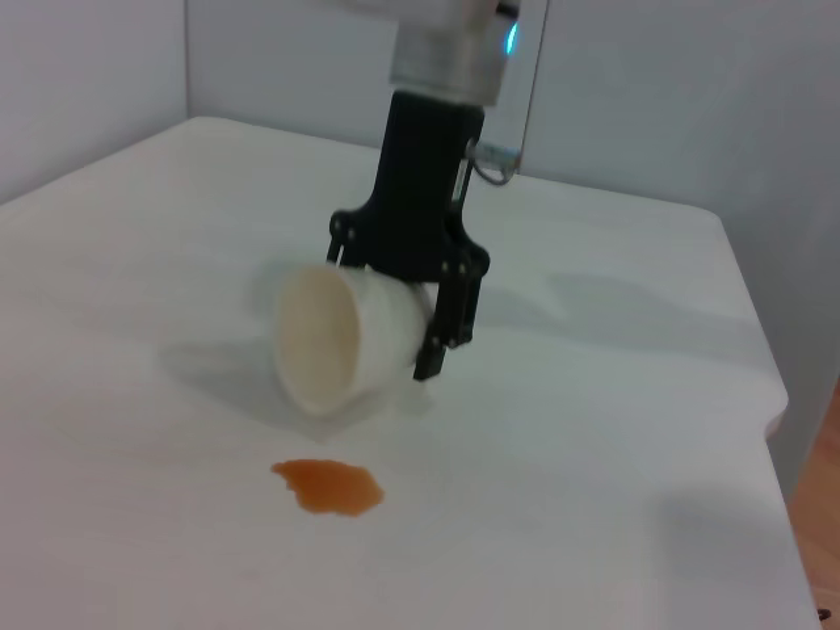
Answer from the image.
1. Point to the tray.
not found
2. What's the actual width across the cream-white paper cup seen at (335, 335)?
7.9 centimeters
